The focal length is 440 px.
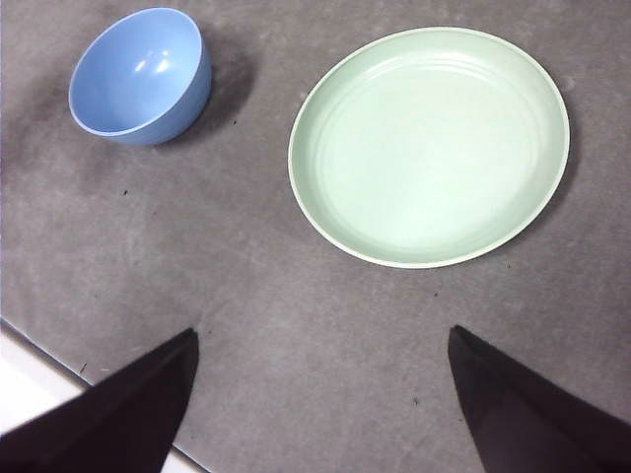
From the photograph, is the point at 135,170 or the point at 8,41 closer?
the point at 135,170

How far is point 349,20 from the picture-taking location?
16.57 inches

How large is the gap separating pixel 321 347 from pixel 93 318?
202mm

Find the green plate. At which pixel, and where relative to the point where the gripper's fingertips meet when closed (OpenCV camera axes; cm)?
(429, 147), offset (8.2, -9.9, 22.7)

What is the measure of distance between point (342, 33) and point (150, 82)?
19.7cm

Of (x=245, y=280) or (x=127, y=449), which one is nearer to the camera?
(x=127, y=449)

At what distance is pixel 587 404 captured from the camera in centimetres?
8.2

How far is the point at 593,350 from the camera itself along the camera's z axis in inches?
10.77

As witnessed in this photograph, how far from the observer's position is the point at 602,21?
0.351 m

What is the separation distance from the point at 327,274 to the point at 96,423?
263 mm

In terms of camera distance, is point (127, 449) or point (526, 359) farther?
point (526, 359)

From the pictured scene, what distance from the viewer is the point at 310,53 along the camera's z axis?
0.419 meters

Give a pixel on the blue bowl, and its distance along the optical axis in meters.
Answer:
(141, 75), 0.447 meters

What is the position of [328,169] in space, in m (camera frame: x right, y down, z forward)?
(0.004, -0.054, 0.365)

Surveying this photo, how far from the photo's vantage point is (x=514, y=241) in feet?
1.013

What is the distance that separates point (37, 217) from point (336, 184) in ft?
0.983

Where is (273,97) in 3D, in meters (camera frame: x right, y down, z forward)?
(-0.046, -0.128, 0.411)

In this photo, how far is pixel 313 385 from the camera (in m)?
0.310

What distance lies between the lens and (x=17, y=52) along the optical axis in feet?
1.784
